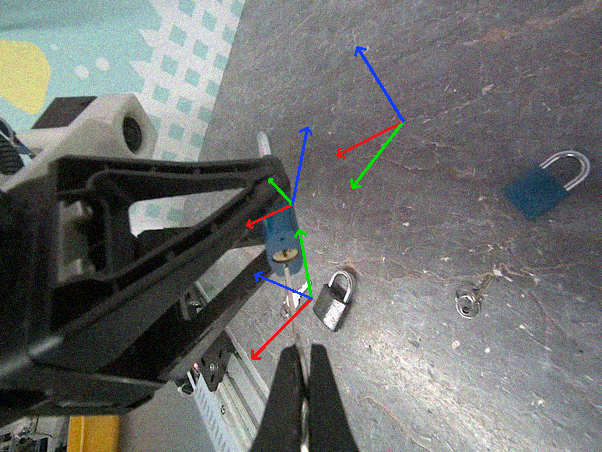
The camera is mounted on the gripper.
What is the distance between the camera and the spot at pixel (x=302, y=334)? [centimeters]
Somewhere near 30.7cm.
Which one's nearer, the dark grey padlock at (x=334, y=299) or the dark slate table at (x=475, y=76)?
That would be the dark slate table.
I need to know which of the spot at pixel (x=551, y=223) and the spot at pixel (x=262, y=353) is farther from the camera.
The spot at pixel (x=262, y=353) lies farther out.
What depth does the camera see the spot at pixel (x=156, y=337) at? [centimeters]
It's about 12.0cm away.
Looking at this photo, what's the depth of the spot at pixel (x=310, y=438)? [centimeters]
About 6.3cm.
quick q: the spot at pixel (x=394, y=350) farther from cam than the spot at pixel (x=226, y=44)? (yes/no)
No
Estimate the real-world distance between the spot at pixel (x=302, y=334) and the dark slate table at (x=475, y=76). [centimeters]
Close to 27.3cm.
